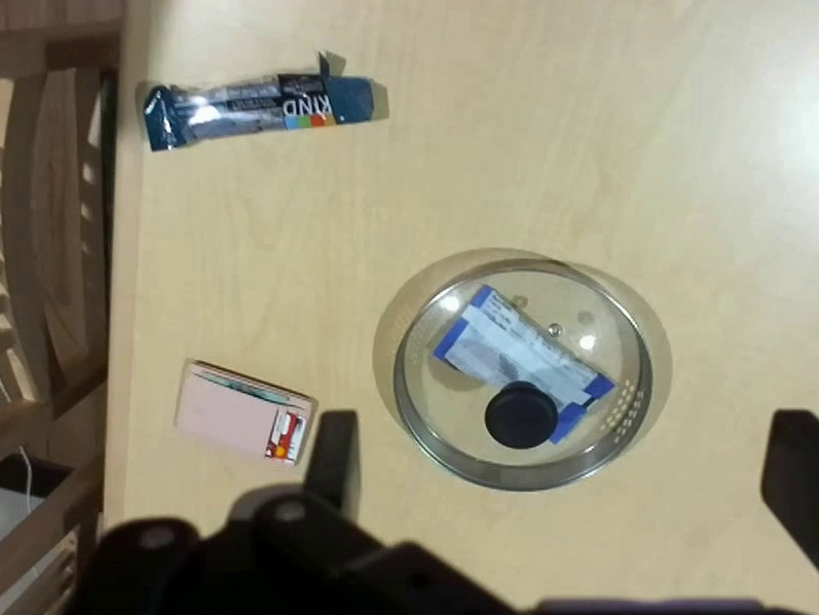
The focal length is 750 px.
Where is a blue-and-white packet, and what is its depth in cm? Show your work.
Position in the image: (520, 350)
Edges: (456, 316), (581, 415)
Span in pixels = sqrt((581 - 456)**2 + (415 - 316)**2) = 159 px
Actual span ~ 13.5 cm
Distance = focal length * actual span / span in pixels = 750 * 13.5 / 159 = 63.7 cm
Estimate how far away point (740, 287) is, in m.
0.575
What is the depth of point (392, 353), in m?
0.629
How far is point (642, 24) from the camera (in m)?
0.503
